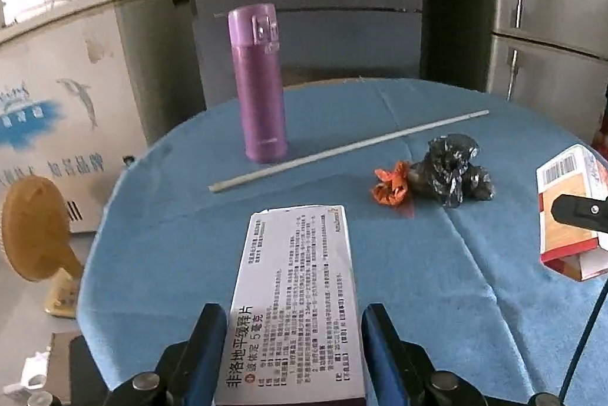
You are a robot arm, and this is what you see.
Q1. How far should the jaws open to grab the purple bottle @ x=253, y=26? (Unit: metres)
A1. about 0.059 metres

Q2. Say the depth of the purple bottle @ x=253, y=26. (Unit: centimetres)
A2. about 39.2 centimetres

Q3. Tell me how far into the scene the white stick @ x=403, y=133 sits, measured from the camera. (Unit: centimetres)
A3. about 56.6 centimetres

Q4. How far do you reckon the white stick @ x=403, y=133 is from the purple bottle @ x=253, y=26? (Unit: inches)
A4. about 11.9 inches

